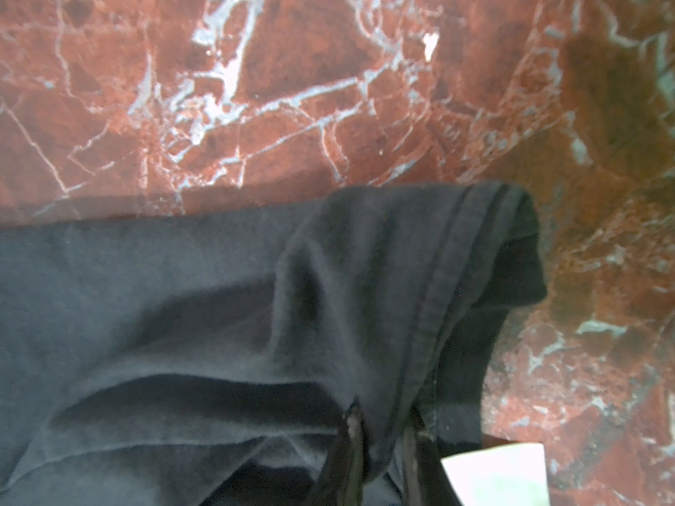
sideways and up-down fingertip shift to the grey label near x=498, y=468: 4.6 centimetres to the right and 2.9 centimetres down
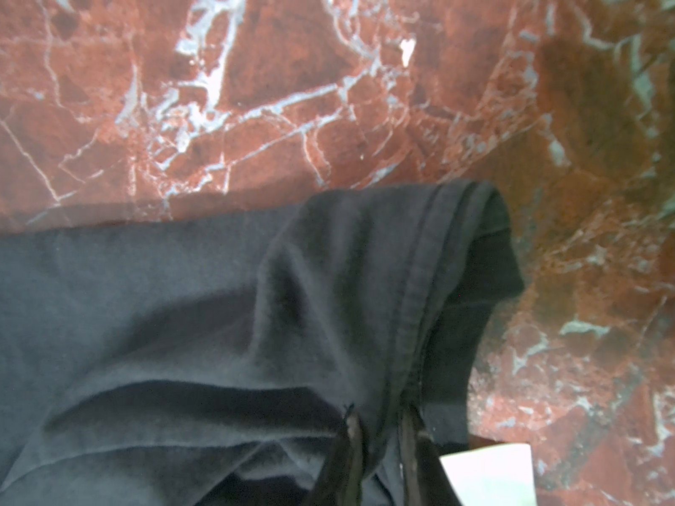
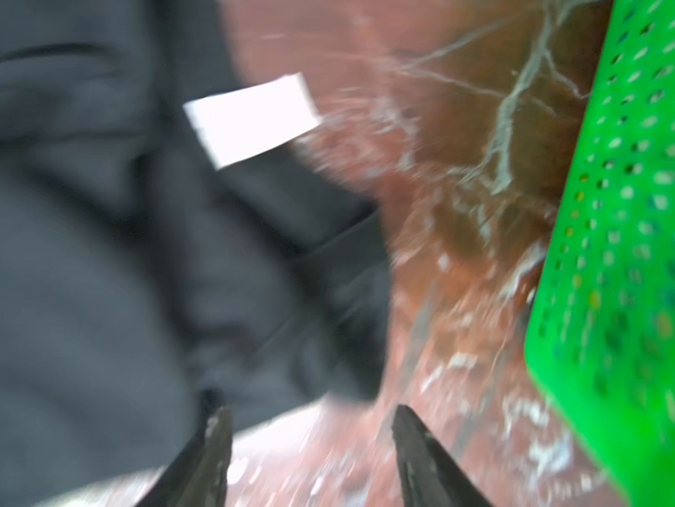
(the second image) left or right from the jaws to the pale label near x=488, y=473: right
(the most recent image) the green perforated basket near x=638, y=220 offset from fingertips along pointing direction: 2.3 centimetres
